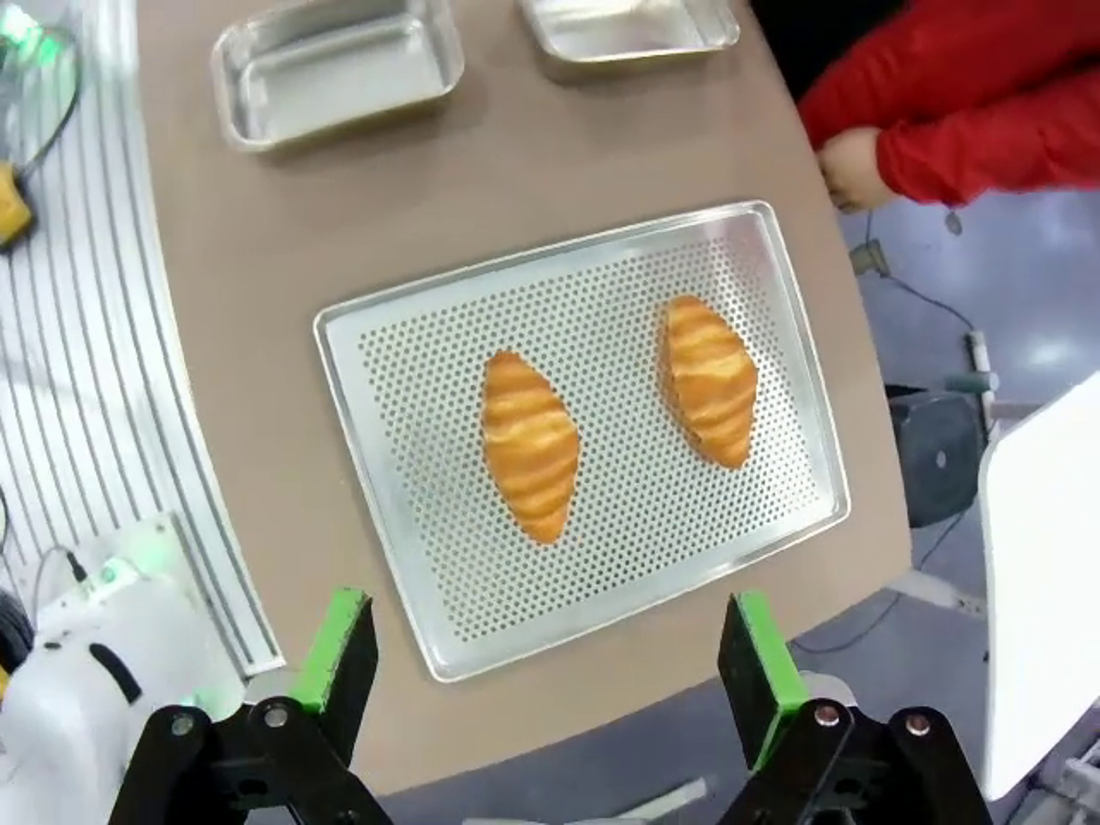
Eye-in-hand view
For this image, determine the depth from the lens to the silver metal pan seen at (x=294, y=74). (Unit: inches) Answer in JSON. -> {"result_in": 17.2}
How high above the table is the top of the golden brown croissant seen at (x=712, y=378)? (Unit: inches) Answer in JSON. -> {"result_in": 2.1}
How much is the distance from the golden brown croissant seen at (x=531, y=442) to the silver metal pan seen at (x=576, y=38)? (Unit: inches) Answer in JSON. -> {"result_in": 14.5}
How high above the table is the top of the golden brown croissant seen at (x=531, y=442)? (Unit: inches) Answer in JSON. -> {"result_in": 1.9}
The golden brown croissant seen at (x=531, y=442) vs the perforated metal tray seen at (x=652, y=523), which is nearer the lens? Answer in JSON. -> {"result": "golden brown croissant"}
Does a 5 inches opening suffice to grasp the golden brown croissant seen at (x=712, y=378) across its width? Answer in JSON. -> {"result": true}
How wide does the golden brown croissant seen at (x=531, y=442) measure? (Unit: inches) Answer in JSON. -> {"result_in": 2.7}
